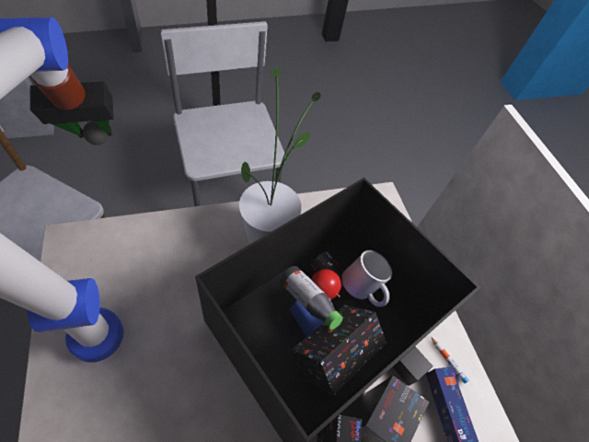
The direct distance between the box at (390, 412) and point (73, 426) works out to 56.2 cm.
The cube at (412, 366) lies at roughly 77.4 cm from the camera.
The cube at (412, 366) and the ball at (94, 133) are 86.1 cm apart.
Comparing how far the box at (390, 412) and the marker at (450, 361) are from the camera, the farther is the marker.
